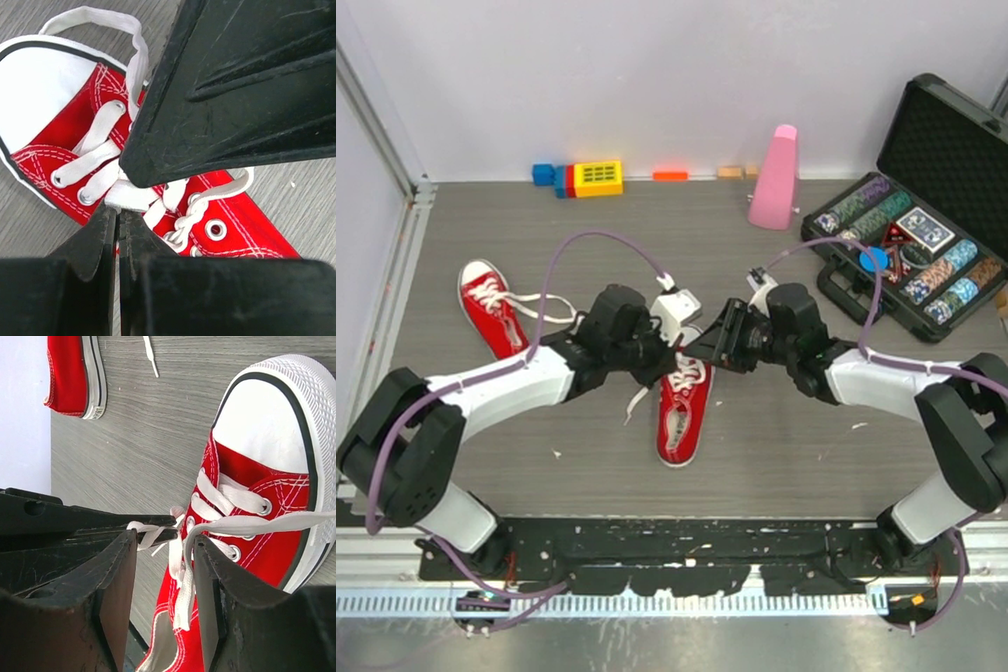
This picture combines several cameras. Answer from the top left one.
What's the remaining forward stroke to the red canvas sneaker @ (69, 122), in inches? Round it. Around 2 in to go.
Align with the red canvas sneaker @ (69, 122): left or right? Pretty sure it's left.
